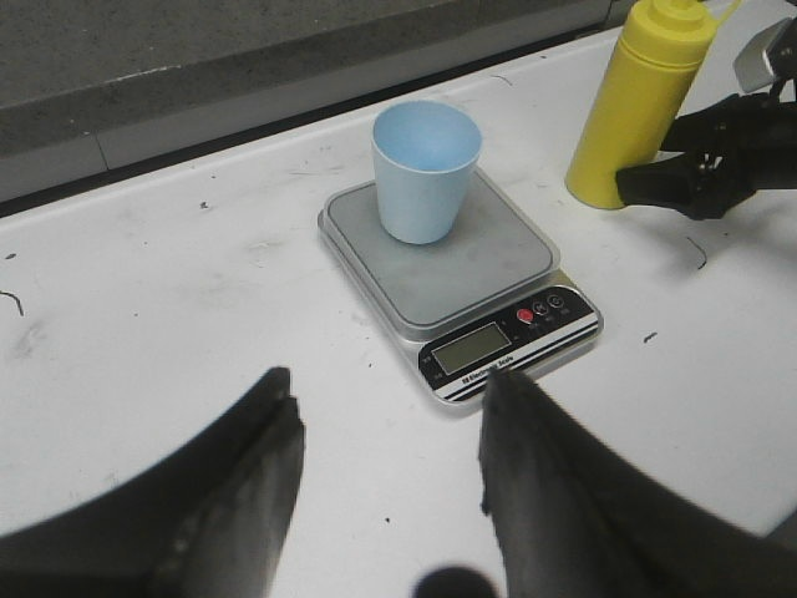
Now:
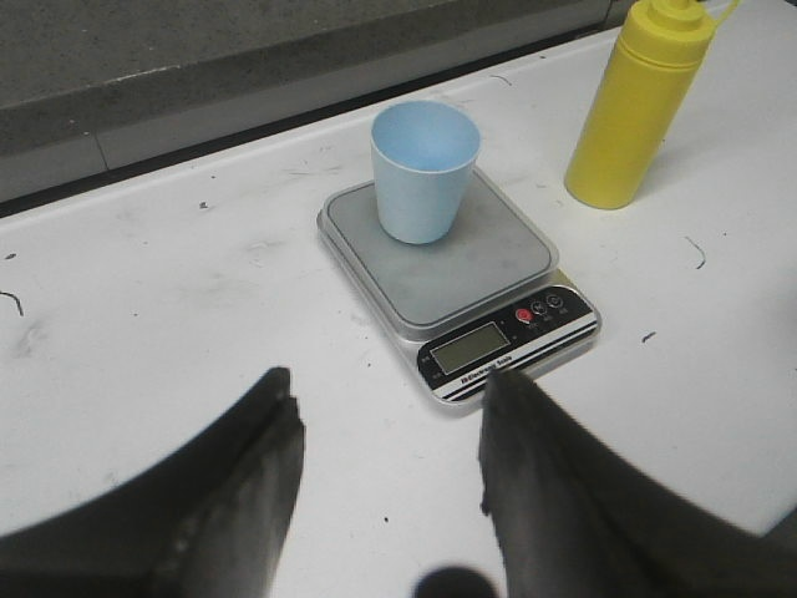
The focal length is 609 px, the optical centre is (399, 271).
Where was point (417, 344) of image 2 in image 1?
[418, 344]
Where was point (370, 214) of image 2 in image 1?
[371, 214]
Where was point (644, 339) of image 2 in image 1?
[645, 339]
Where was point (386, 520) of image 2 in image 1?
[388, 520]
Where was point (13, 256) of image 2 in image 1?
[13, 255]
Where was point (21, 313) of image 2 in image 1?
[22, 313]
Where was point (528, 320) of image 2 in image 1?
[529, 321]
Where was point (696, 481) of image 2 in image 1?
[698, 481]
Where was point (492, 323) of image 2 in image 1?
[493, 323]
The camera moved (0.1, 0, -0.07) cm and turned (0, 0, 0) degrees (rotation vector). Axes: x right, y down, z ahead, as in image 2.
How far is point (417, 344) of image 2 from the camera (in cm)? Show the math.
Same point in image 1: (418, 344)
Lens distortion: small
With the camera's turn undone = (418, 344) rotated by (0, 0, 0) degrees = (418, 344)
Shift in x = 418 - 417 = 1 px, too small to triangulate
Depth by eye: about 41.8 cm
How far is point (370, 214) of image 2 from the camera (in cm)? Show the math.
Same point in image 1: (371, 214)
Lens distortion: small
With the camera's turn undone = (371, 214) rotated by (0, 0, 0) degrees = (371, 214)
Shift in x = 371 - 370 = 1 px, too small to triangulate
Depth by eye: about 47.1 cm
